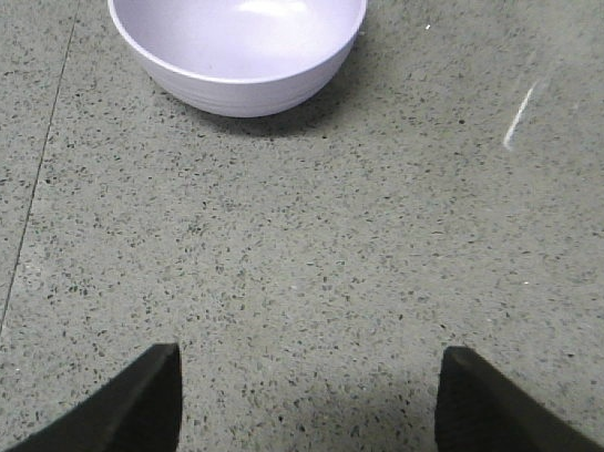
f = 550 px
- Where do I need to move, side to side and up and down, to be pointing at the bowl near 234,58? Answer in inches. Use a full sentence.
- The gripper is lined up with the bowl near 234,58 once it moves 1.8 inches left and 2.3 inches up.
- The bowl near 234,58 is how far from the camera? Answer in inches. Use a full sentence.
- The distance from the camera to the bowl near 234,58 is 13.1 inches.
